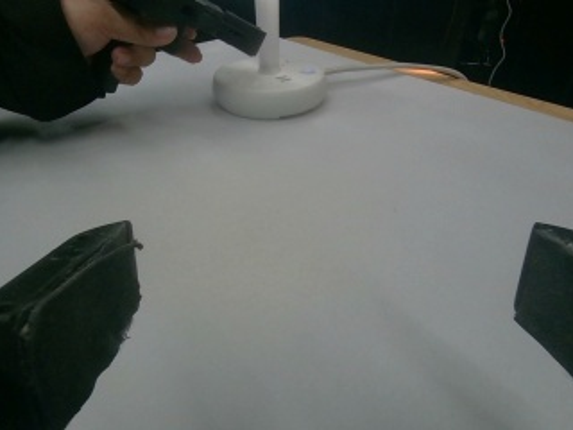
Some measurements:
- What depth does the camera see the surface at (563, 156) at, in centimeters? No need to be exact. Digits only.
= 32
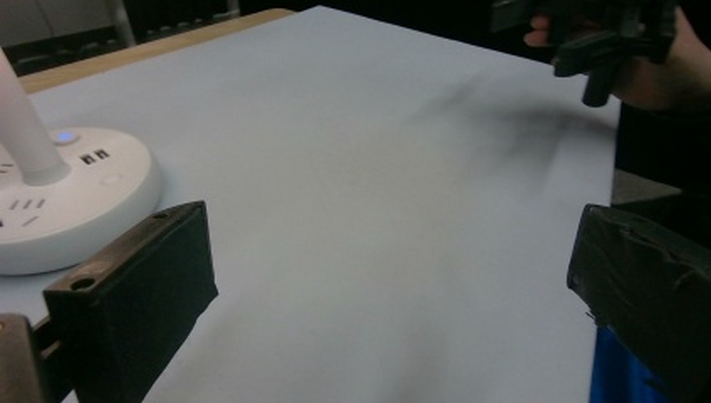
- What depth does the camera see the surface at (165, 299) at, in centimeters? No need to be exact. Digits only.
= 7
